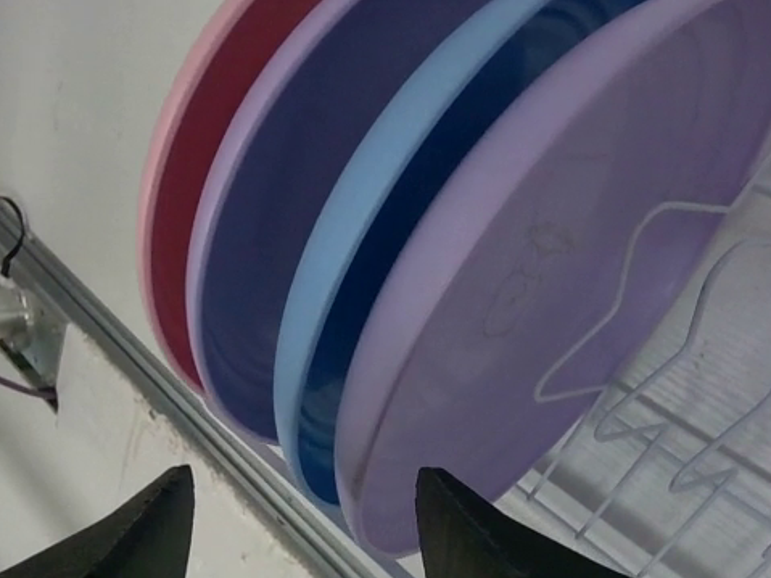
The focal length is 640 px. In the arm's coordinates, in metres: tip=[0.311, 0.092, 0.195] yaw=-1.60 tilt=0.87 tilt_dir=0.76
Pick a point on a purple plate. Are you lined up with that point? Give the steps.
Purple plate: at (337, 73)
Going straight down, the gripper lands at: (334, 468)
Gap right in the picture ≈ -0.015 m
Gap up in the picture ≈ 0.095 m
Picture right, in the arm's axes = (cos(yaw), sin(yaw)) = (cos(-1.60), sin(-1.60)) = (-0.029, -1.000)
Picture up, in the arm's axes = (-sin(yaw), cos(yaw)) = (1.000, -0.029)
Move = gap right × picture right + gap up × picture up = -0.015 × (-0.029, -1.000) + 0.095 × (1.000, -0.029) = (0.095, 0.012) m
Target = tip + move = (0.311, 0.092) + (0.095, 0.012) = (0.406, 0.104) m
Distance to move = √(0.095² + 0.012²) = 0.096 m
Lined up (within 0.02 m)? 0.096 ≥ 0.02, so no
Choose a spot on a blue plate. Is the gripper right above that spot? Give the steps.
Blue plate: at (519, 34)
Going straight down, the gripper lands at: (334, 468)
Gap right in the picture ≈ 0.029 m
Gap up in the picture ≈ 0.097 m
Picture right, in the arm's axes = (cos(yaw), sin(yaw)) = (cos(-1.60), sin(-1.60)) = (-0.029, -1.000)
Picture up, in the arm's axes = (-sin(yaw), cos(yaw)) = (1.000, -0.029)
Move = gap right × picture right + gap up × picture up = 0.029 × (-0.029, -1.000) + 0.097 × (1.000, -0.029) = (0.096, -0.032) m
Target = tip + move = (0.311, 0.092) + (0.096, -0.032) = (0.407, 0.060) m
Distance to move = √(0.096² + (-0.032)²) = 0.101 m
Lined up (within 0.02 m)? 0.101 ≥ 0.02, so no
